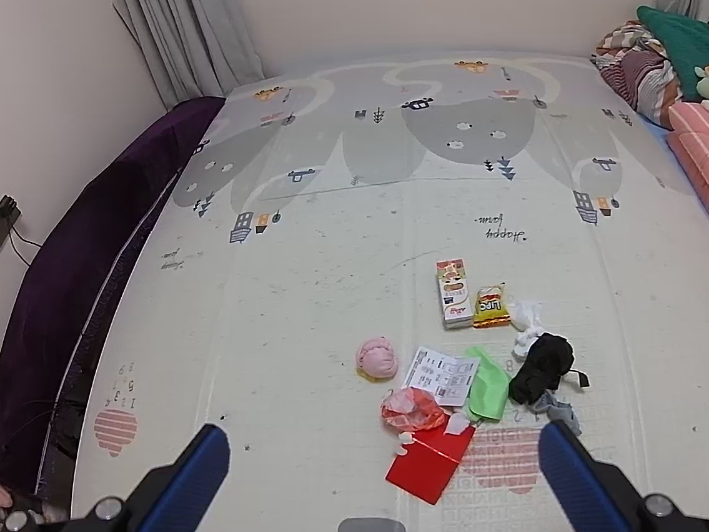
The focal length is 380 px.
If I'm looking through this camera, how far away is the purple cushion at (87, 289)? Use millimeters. 800
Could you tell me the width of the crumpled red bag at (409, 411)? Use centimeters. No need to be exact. 9
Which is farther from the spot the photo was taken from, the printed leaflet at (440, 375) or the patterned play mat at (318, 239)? patterned play mat
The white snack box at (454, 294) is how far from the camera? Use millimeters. 668
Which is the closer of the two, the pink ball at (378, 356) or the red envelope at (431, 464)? red envelope
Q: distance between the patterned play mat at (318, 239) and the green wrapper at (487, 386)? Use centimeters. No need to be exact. 48
